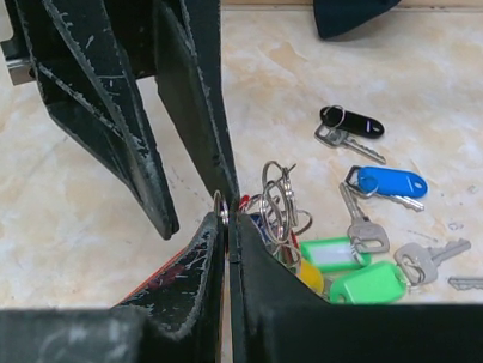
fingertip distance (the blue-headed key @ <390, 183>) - 19 cm
